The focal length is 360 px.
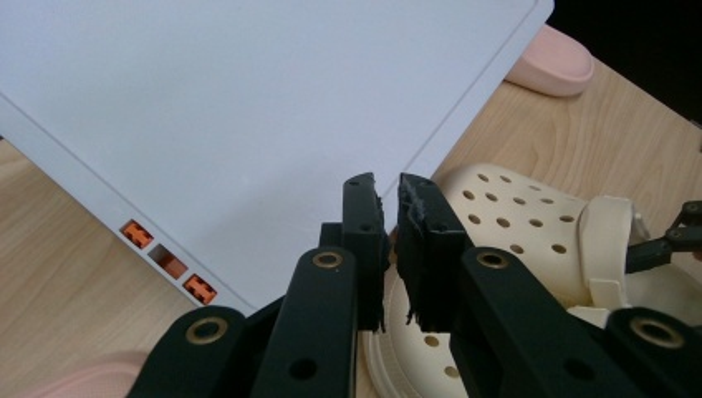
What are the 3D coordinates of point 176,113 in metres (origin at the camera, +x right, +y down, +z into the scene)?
(-0.065, -0.032, 0.133)

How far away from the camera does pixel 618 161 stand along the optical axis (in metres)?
0.402

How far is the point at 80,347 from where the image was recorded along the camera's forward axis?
0.239 m

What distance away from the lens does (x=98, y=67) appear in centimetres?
13.4

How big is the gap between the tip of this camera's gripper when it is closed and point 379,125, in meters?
0.048

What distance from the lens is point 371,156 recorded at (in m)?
0.140

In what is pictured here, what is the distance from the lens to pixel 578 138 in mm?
405

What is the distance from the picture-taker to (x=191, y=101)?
13.6cm

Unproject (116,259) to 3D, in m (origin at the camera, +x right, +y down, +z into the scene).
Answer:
(-0.175, 0.045, 0.266)

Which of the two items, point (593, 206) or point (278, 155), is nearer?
point (278, 155)

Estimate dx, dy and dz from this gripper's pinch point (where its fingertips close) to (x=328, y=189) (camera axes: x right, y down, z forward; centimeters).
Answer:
(-1.8, -0.5, 2.0)

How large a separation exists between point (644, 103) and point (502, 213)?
1.137 ft

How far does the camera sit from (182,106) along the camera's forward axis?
0.440 ft

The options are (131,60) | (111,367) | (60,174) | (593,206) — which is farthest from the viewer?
(593,206)

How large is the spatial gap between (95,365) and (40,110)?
18.3cm

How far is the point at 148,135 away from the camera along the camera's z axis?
0.417ft

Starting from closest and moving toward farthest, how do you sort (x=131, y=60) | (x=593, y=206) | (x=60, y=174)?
(x=60, y=174), (x=131, y=60), (x=593, y=206)

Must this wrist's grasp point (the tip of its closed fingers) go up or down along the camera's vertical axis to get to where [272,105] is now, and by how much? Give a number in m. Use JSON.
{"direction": "up", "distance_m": 0.039}

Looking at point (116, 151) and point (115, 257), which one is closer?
point (116, 151)

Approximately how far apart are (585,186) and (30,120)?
44.0 cm

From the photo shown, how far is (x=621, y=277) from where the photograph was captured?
224mm

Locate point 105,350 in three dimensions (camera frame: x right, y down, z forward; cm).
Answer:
(-16.7, 10.2, 24.1)

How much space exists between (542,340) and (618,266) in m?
0.225

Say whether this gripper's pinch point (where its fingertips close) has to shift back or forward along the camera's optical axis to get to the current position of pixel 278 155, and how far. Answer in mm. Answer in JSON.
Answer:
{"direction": "forward", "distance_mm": 23}

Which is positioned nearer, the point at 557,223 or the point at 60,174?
the point at 60,174

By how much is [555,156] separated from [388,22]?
0.982 feet

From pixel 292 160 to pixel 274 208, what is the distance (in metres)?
0.020
